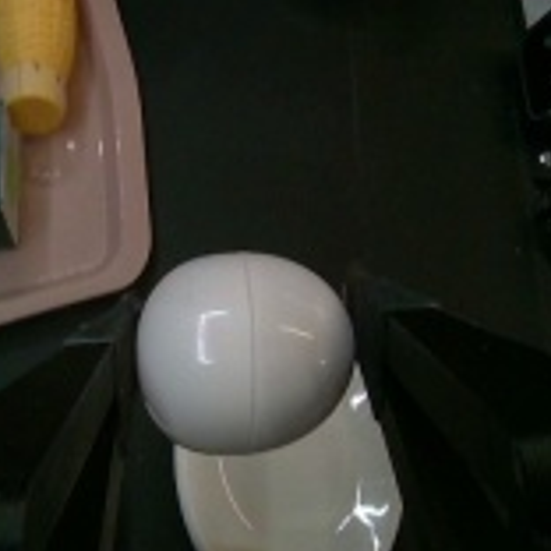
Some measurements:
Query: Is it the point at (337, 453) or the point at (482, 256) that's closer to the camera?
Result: The point at (337, 453).
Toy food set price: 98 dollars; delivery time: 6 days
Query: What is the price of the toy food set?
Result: 98 dollars
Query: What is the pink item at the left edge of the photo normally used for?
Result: Holding or carrying things
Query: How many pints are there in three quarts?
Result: Six pints
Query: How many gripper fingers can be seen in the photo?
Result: There are two gripper fingers.
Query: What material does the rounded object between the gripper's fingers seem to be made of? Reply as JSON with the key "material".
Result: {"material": "plastic"}
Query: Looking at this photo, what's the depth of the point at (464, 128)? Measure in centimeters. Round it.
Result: About 34 cm.
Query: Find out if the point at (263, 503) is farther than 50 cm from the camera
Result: No.
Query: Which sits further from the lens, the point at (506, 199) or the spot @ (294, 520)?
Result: The point at (506, 199).
